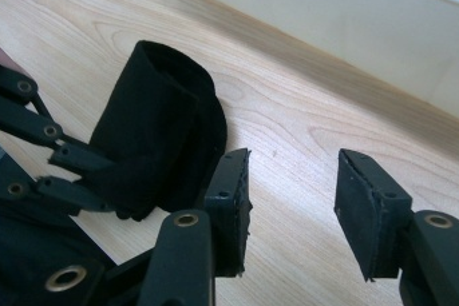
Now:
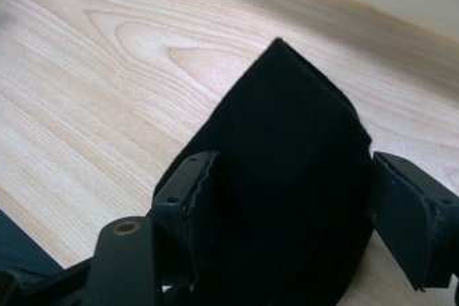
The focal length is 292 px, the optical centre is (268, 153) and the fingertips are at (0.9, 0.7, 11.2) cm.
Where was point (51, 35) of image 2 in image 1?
[65, 36]
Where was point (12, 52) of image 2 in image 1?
[35, 46]
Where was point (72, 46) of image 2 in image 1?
[80, 43]
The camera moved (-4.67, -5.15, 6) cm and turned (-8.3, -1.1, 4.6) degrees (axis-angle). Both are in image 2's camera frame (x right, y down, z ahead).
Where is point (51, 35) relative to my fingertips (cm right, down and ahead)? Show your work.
In image 1: (65, 36)
Lens distortion: small
With the camera's turn undone = (65, 36) rotated by (8.3, 1.1, -4.6) degrees = (49, 4)
Parallax in y = 4 - 35 = -31 px
Pixels from centre = 4 - 153 = -149 px
Depth = (focal length * move down - pixels from centre * move ahead) / parallax = (292 * (-5.15) - (-149) * 6) / (-31) = (-1503.8 - (-894)) / (-31) = -609.8 / (-31) = 19.7 cm
Right of the camera: about -14.9 cm
Down from the camera: about -8.1 cm
From the fingertips = (right, down, depth) - fingertips = (-14.9, -8.1, 19.7) - (0.9, 0.7, 11.2) = (-15.8, -8.8, 8.5) cm
Between the fingers? no
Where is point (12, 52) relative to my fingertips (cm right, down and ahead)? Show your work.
In image 1: (35, 46)
Lens distortion: small
With the camera's turn undone = (35, 46) rotated by (8.3, 1.1, -4.6) degrees = (20, 18)
Parallax in y = 18 - 52 = -34 px
Pixels from centre = 18 - 153 = -135 px
Depth = (focal length * move down - pixels from centre * move ahead) / parallax = (292 * (-5.15) - (-135) * 6) / (-34) = (-1503.8 - (-810)) / (-34) = -693.8 / (-34) = 20.4 cm
Right of the camera: about -18.1 cm
Down from the camera: about -7.1 cm
From the fingertips = (right, down, depth) - fingertips = (-18.1, -7.1, 20.4) - (0.9, 0.7, 11.2) = (-19.0, -7.8, 9.2) cm
Between the fingers? no
